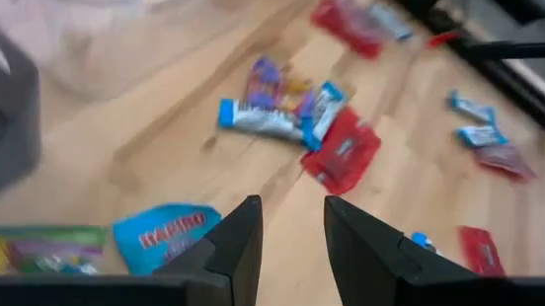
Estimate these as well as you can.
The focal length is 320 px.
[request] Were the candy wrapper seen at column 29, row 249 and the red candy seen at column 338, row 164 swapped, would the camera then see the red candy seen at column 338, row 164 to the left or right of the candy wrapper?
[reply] left
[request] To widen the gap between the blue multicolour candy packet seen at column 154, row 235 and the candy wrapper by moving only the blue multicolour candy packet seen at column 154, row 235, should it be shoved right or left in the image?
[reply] right
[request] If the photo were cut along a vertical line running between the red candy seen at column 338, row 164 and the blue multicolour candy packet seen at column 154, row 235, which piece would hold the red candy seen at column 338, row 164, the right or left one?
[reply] right
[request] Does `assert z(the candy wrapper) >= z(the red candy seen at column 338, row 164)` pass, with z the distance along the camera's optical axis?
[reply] no
